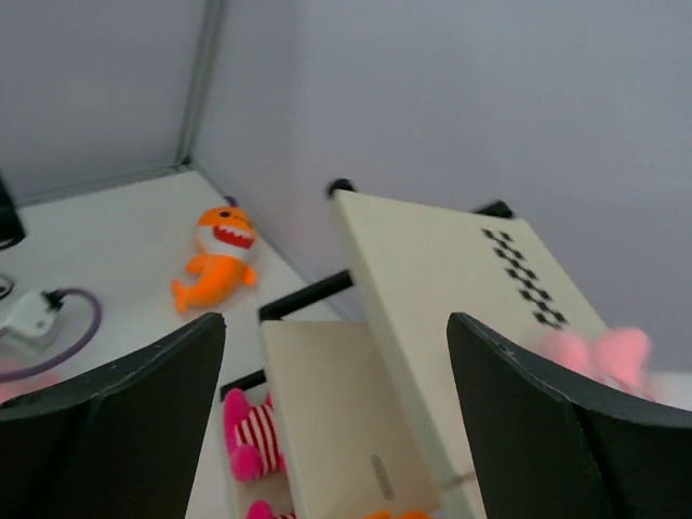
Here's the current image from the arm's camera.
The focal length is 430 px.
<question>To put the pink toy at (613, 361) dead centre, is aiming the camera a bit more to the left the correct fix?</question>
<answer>no</answer>
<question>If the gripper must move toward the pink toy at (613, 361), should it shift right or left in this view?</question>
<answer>right</answer>
